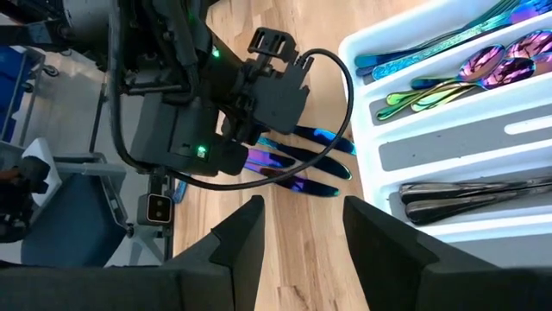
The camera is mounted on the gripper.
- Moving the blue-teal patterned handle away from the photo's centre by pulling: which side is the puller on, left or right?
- Right.
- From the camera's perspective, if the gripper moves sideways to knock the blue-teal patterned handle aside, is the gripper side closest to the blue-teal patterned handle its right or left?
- Right.
